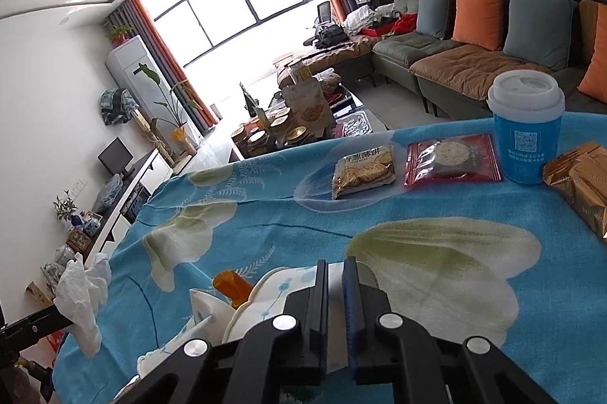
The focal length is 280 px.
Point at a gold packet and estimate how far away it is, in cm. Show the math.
Position in the image: (369, 169)
Opposite edges: (332, 180), (392, 162)
Apparent size = √((392 - 332)² + (180 - 162)²) = 63 px
Real size ≈ 6.2 cm
Depth = focal length × real size / apparent size = 280 × 6.2 / 63 = 27.6 cm
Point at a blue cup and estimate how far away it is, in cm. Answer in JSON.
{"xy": [526, 100], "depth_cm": 14.5}
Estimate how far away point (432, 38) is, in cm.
168.7
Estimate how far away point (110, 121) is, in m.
2.37
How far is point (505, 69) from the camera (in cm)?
100.6
